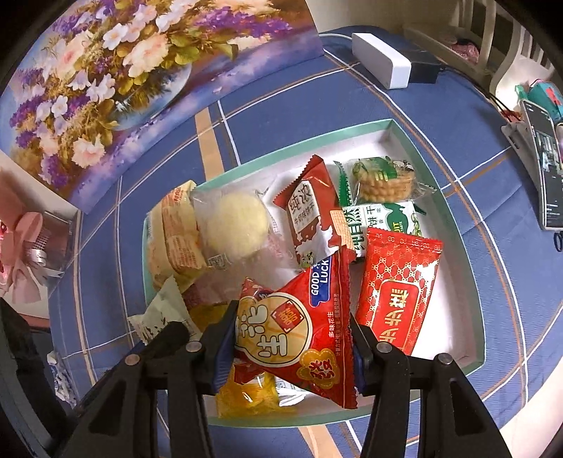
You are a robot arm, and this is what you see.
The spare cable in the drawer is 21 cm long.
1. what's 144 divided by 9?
16
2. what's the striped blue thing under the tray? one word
tablecloth
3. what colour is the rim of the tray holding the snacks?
pale green
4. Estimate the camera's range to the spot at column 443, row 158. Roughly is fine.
7 inches
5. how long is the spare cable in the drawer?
21 cm
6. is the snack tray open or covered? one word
open
